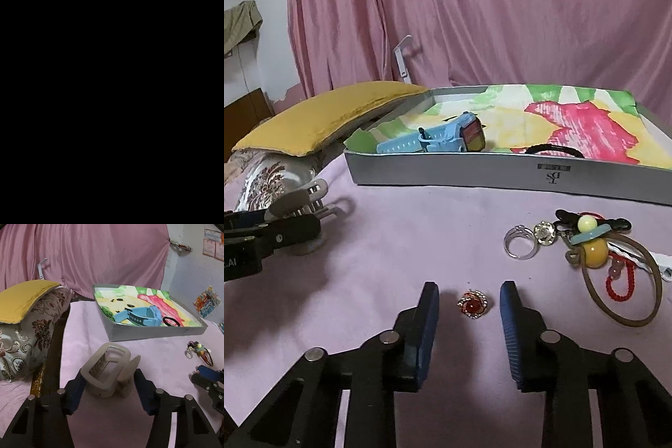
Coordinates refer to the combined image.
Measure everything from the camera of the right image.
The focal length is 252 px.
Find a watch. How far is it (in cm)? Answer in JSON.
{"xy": [440, 139], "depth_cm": 19.5}
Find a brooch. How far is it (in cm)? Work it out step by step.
Pixel: (474, 304)
Opposite edges: (465, 314), (481, 292)
Size in pixels = sqrt((481 - 465)**2 + (314 - 292)**2) = 27 px
True size ~ 1.4 cm
Distance = focal length * true size / size in pixels = 252 * 1.4 / 27 = 13.1 cm
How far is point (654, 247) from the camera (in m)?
0.137
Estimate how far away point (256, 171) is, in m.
0.508
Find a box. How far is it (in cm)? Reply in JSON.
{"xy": [530, 181], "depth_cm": 18.2}
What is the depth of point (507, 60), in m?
1.065
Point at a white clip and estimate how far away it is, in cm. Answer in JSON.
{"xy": [667, 267], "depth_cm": 11.4}
